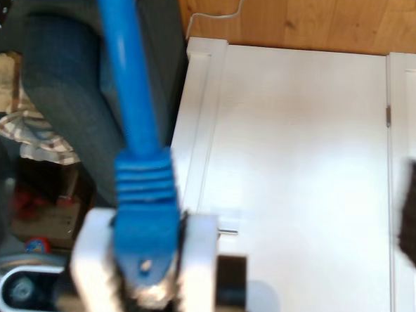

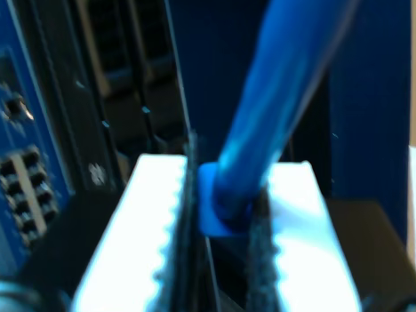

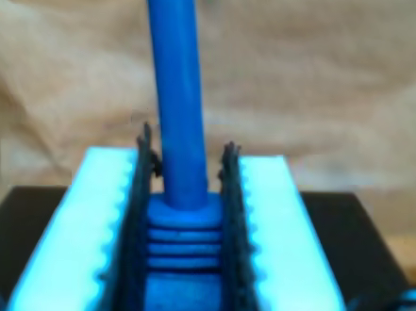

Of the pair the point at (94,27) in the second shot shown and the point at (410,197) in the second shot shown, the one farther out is the point at (410,197) in the second shot shown.
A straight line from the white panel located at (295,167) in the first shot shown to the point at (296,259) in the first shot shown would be 0.37 m long.
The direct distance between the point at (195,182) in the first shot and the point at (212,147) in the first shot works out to 0.17 m.
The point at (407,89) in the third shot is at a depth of 0.40 m.
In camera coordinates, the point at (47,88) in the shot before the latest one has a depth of 0.32 m.
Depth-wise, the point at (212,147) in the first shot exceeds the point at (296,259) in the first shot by 0.26 m.
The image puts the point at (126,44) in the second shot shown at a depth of 0.33 m.
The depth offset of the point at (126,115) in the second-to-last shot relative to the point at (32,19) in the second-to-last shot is 0.05 m.
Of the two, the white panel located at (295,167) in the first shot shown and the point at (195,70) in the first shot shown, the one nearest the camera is the white panel located at (295,167) in the first shot shown.
